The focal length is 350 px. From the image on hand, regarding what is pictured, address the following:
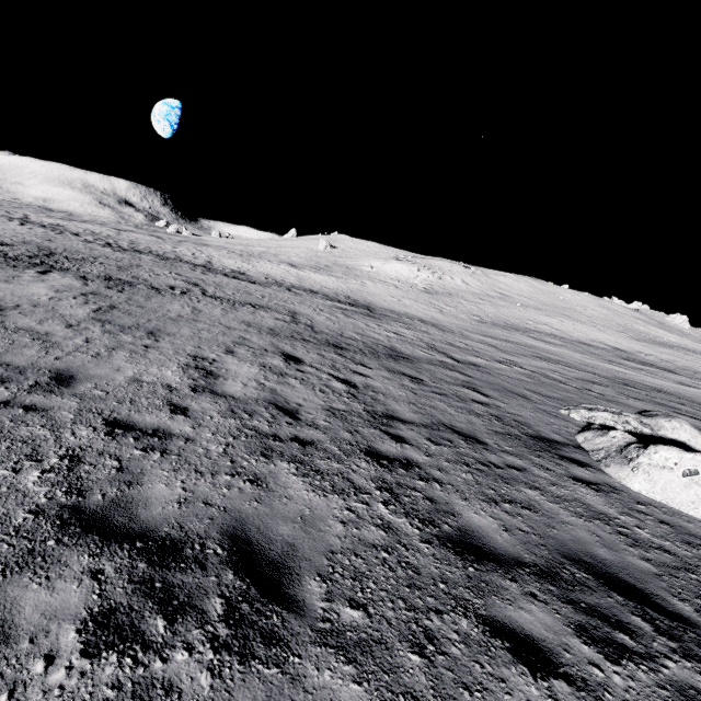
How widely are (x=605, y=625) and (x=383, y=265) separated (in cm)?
5635

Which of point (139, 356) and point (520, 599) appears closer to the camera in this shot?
point (520, 599)

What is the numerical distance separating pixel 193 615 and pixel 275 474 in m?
2.21

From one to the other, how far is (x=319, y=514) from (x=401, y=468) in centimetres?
196

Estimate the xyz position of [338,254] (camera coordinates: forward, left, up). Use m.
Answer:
(70.38, 2.31, 19.24)

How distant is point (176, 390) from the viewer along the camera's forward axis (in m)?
7.13

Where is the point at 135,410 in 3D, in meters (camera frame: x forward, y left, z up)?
(5.95, 3.66, -1.01)

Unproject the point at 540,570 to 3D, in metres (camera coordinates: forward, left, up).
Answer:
(4.04, -2.19, -2.53)

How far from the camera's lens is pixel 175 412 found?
6176 mm

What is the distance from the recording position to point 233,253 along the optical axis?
5303cm

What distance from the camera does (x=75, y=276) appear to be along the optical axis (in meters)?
16.3

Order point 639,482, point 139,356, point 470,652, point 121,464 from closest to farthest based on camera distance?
point 470,652, point 121,464, point 639,482, point 139,356

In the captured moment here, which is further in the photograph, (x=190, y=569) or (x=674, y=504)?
(x=674, y=504)

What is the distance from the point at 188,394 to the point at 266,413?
1638mm

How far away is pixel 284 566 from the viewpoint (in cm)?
337

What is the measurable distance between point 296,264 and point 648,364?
43.0 meters

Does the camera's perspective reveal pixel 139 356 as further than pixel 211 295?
No

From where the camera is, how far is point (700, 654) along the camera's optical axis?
327 centimetres

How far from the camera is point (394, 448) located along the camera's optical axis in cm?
650

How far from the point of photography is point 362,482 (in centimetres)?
516

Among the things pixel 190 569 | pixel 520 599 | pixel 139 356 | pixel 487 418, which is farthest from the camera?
pixel 487 418

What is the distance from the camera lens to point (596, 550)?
4645 mm

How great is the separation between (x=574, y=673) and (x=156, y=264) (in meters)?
31.5
